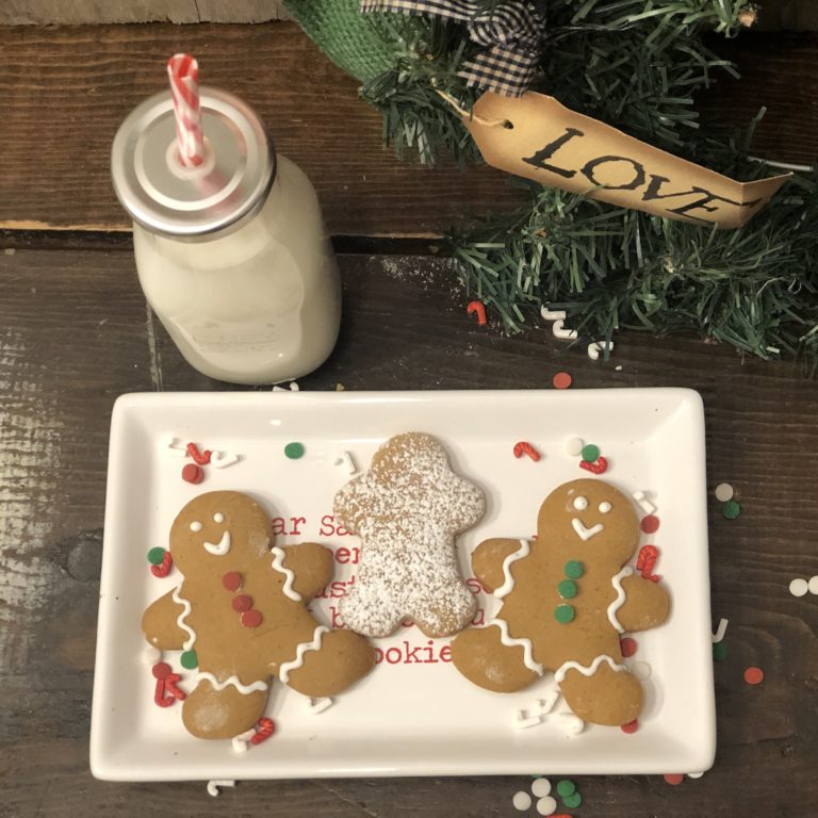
The real-world width of the silver metal bottle lid seen at column 191, row 186 is close to 0.056 metres.
The longest side of the powdered sugar covered cookie seen at column 408, row 539 is approximately 0.082 metres.
In reality, the glass milk bottle seen at column 228, row 242 is 0.070 metres wide.
The estimated depth of the powdered sugar covered cookie seen at column 408, row 539 from the camera is 0.624 metres.
The physical width of the gingerbread man cookie seen at column 566, row 604 comes out to 0.090 metres.
The depth of the silver metal bottle lid seen at column 191, row 186 is 0.528 metres.
Looking through the camera, the gingerbread man cookie seen at column 566, row 604 is about 0.626 metres away.
The direct distance between the silver metal bottle lid seen at column 191, row 186 and the white rectangular ceramic plate seen at column 405, row 682 works out to 0.219 metres.
